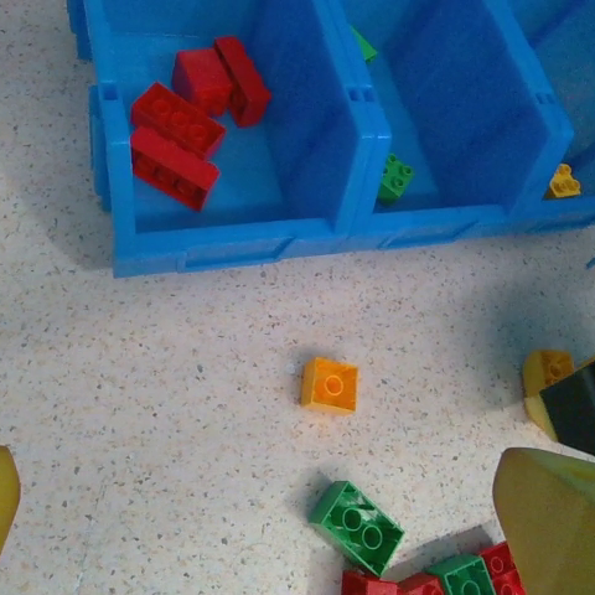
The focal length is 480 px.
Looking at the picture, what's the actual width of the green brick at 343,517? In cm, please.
Close to 3.4 centimeters.

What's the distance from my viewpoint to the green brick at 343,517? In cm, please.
It's 28.9 centimeters away.

